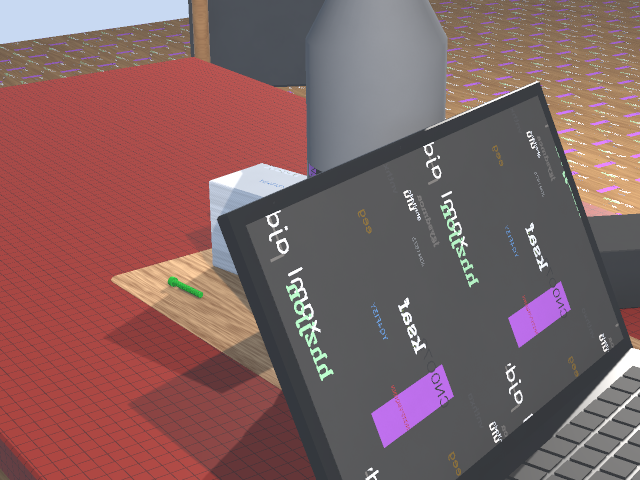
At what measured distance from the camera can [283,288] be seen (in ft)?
2.025

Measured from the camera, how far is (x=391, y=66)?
2.375ft

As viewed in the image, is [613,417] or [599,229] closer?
[613,417]

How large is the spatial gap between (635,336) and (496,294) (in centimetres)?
19.5

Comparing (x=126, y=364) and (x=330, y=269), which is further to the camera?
(x=126, y=364)

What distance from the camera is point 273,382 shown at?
0.835 meters

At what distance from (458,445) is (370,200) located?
0.147m

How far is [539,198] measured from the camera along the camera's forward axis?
804 mm

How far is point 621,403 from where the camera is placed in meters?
0.777

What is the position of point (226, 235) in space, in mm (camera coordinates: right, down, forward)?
(-46, -2, 605)

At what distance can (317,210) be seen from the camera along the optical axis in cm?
64.7

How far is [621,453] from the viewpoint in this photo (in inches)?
28.43

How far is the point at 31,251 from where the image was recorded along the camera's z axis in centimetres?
106.0

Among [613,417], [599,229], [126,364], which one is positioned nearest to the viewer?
[613,417]

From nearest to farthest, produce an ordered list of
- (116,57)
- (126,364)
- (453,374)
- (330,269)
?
1. (330,269)
2. (453,374)
3. (126,364)
4. (116,57)

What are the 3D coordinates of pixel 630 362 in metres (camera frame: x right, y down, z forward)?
(0.210, 0.083, 0.831)

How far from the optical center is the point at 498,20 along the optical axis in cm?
567.6

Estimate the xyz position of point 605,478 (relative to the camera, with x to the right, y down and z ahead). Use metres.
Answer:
(0.162, 0.135, 0.697)

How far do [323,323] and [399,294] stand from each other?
0.066 m

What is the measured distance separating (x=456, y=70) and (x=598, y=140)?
1006 mm

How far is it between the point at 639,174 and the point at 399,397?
308.9cm

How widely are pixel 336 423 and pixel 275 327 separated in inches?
2.39

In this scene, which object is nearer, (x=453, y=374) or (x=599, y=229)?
(x=453, y=374)
